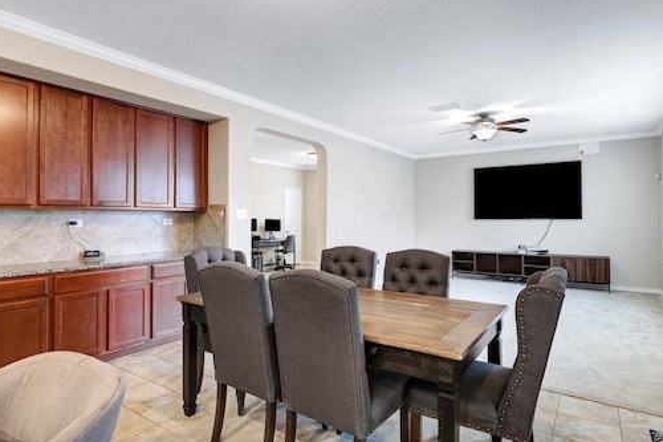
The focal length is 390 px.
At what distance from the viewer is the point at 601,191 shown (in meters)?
7.03

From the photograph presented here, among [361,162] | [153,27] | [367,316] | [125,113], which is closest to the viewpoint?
[367,316]

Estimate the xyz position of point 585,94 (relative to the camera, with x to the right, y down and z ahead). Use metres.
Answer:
(2.87, -1.44, 4.54)

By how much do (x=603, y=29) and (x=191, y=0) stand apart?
299cm

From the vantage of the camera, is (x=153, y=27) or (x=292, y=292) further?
(x=153, y=27)

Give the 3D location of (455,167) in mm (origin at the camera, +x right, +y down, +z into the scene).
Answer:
(2603, -1135, 8340)

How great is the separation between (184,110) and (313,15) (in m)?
1.87

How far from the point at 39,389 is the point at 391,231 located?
7.04 metres

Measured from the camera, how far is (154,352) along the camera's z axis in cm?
366

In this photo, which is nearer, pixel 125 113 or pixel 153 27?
pixel 153 27

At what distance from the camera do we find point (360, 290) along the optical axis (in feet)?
9.43

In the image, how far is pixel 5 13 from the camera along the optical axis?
98.1 inches

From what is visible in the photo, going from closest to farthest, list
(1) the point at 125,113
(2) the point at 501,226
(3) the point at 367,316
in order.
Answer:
(3) the point at 367,316, (1) the point at 125,113, (2) the point at 501,226

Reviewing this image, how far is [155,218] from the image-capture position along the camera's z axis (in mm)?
4274

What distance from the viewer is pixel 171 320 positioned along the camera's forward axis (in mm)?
3878

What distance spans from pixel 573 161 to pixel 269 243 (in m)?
6.04

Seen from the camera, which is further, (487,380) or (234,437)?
(234,437)

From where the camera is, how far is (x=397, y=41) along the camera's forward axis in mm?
3074

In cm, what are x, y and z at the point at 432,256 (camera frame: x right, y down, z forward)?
(74, 26, 290)

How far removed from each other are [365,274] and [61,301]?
244cm

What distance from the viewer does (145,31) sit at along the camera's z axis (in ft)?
9.14

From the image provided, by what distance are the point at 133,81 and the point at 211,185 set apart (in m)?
1.38

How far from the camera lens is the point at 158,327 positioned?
3.76 metres
